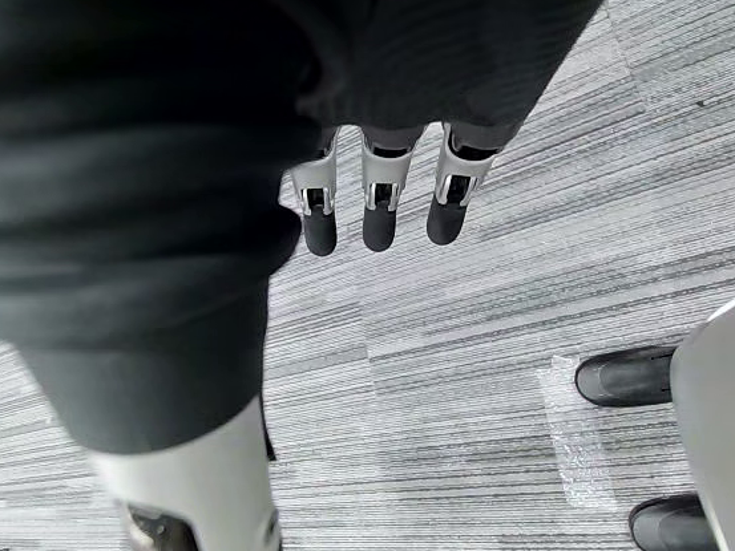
1. Which is nearest the camera out of point [351, 86] and point [709, 209]?
Point [351, 86].
2. Need depth of point [489, 294] from the camera.
595 mm.
3. How far does point [63, 276] lie from the point of view of this shot?
45 mm.
